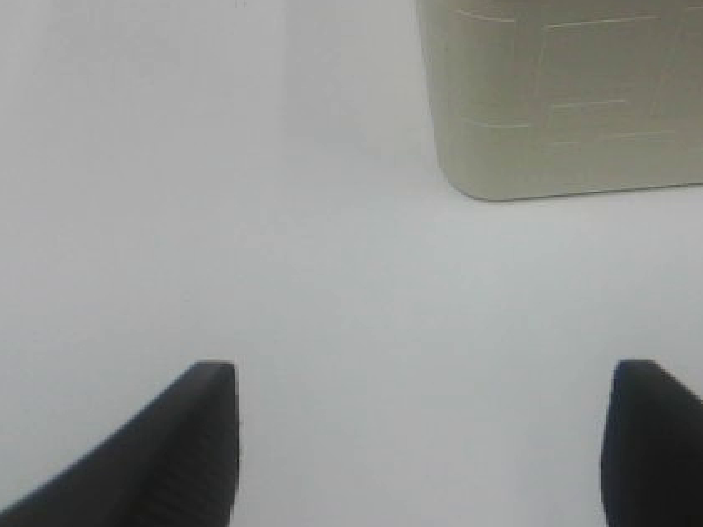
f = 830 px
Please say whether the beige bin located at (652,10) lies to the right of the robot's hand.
Yes
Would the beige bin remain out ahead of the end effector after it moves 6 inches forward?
Yes
